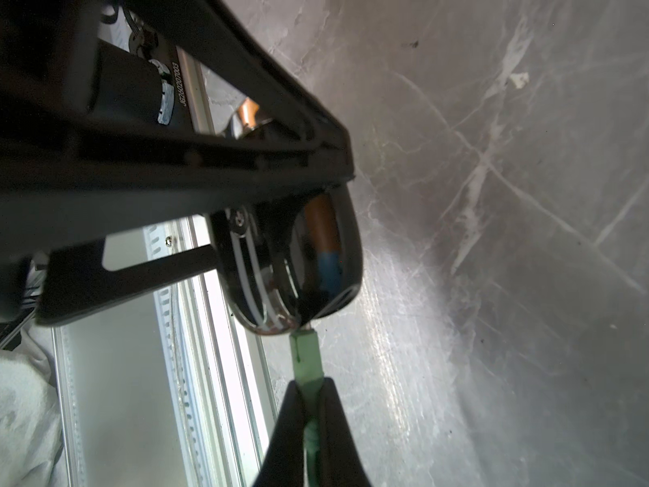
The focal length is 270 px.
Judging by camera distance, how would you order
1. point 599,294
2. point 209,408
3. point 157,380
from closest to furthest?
point 599,294, point 209,408, point 157,380

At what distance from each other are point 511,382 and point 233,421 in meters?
0.214

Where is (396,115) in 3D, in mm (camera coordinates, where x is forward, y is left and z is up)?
(151, -39, 66)

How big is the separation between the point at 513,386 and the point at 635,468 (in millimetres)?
41

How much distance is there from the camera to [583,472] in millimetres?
117

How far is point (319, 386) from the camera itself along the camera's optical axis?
8.5cm

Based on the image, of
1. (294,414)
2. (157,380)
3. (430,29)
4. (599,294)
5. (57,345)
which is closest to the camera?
(294,414)

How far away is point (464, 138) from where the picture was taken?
5.29 inches

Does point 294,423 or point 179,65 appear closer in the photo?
point 294,423

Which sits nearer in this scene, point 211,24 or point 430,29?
point 211,24

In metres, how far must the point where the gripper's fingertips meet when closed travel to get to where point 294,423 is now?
0.023

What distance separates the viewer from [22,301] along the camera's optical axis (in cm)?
6.7

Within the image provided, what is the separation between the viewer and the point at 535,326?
0.404ft

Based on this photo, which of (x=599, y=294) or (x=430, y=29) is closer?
(x=599, y=294)

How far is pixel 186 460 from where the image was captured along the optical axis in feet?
0.898

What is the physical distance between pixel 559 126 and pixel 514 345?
0.089 m

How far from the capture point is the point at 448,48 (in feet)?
0.446

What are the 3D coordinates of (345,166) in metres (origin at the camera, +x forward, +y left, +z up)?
(0.075, -0.005, 0.020)

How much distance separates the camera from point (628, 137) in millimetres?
106

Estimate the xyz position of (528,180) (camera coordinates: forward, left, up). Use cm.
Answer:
(12.2, -8.8, 2.5)

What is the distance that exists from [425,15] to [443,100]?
0.142 feet

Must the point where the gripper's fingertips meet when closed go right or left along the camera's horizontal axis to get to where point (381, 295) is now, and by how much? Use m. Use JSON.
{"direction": "right", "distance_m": 0.036}

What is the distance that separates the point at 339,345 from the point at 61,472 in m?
0.722

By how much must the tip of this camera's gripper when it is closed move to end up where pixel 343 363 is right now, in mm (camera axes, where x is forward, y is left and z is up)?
(78, -15, -22)

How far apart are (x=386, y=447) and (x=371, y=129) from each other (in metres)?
0.171

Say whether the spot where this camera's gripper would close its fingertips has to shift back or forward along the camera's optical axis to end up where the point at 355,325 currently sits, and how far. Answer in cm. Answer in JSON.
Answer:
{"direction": "forward", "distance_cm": 7.3}

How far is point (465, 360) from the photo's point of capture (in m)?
0.138
